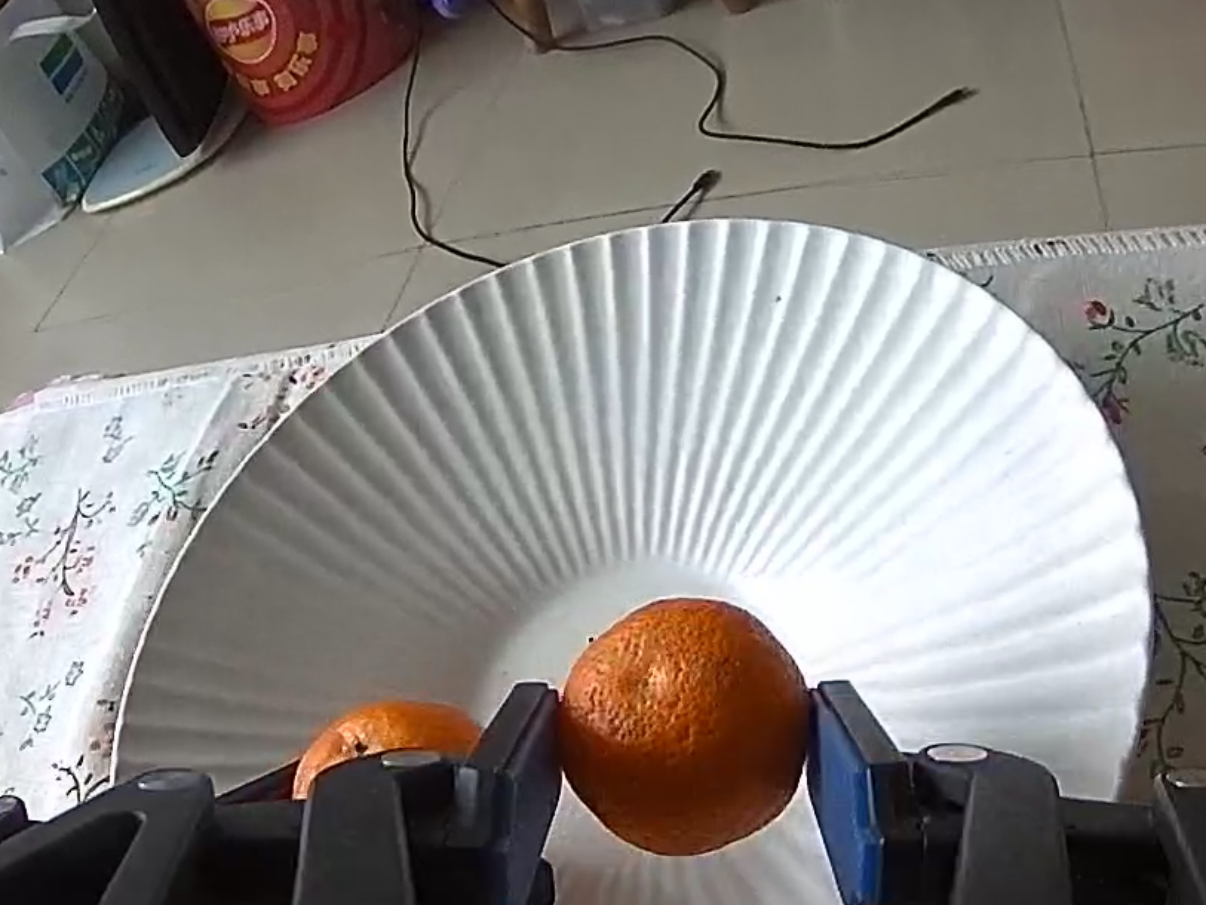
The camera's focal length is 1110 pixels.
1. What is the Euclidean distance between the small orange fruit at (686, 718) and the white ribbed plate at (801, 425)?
112 millimeters
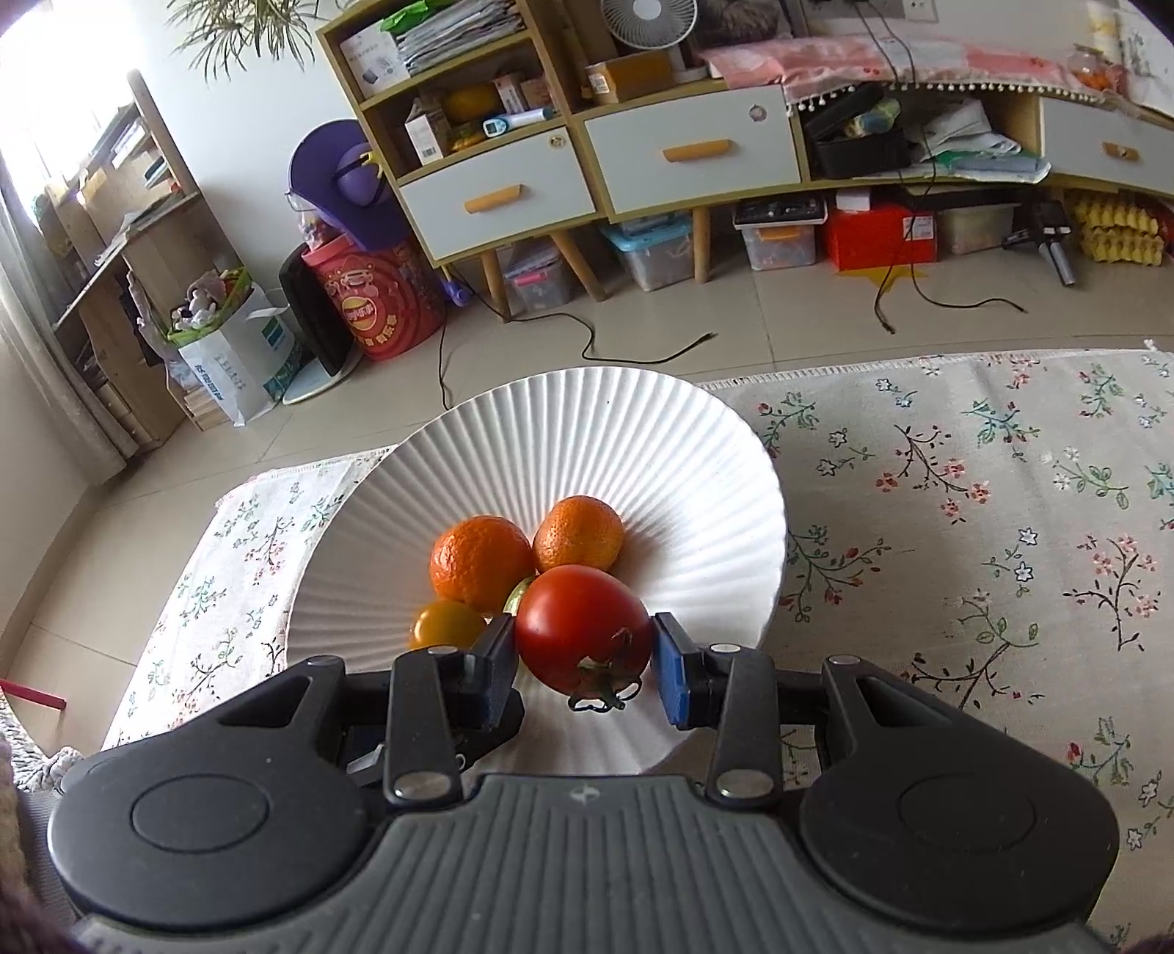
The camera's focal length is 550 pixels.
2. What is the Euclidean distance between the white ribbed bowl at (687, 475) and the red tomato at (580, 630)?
105 millimeters
